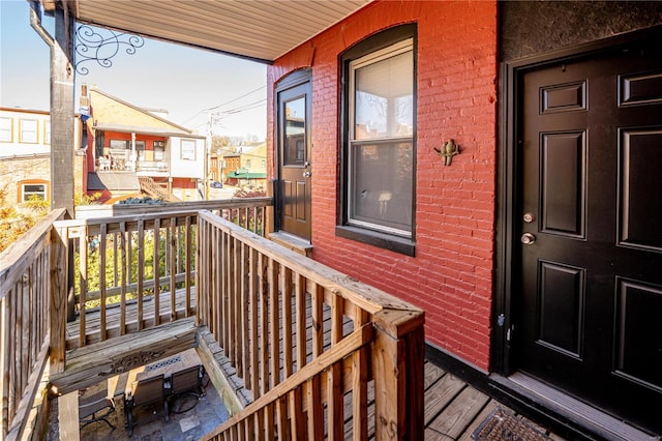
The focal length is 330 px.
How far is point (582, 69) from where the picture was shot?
1.78m

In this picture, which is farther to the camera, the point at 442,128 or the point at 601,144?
the point at 442,128

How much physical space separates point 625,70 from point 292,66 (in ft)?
11.1

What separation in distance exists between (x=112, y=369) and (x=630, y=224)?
3.72m

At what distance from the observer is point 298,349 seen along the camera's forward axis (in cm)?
150

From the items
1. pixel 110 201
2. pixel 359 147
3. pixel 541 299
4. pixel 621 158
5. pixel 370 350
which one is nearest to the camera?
pixel 370 350

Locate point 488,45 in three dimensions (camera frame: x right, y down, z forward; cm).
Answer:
(98, -109, 206)

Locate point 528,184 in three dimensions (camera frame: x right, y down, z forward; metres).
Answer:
(1.20, -0.22, 2.01)

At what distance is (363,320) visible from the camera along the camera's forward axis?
105 centimetres

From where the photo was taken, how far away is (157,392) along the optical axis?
22.3 ft

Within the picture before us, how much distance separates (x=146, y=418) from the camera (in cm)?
670

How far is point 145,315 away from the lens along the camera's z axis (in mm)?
3232

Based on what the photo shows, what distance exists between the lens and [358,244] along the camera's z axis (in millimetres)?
3225

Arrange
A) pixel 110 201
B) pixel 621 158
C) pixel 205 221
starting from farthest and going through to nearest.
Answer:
pixel 110 201, pixel 205 221, pixel 621 158

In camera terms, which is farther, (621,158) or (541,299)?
(541,299)

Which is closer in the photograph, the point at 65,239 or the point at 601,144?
the point at 601,144

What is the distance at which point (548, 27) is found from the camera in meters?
1.85

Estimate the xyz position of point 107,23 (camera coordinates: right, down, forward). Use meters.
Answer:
(-2.30, -2.03, 3.39)

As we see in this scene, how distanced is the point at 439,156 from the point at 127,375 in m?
8.80

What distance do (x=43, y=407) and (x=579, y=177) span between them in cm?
373

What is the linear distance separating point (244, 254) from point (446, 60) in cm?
190

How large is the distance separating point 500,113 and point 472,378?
174 cm

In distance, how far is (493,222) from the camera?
6.85 feet
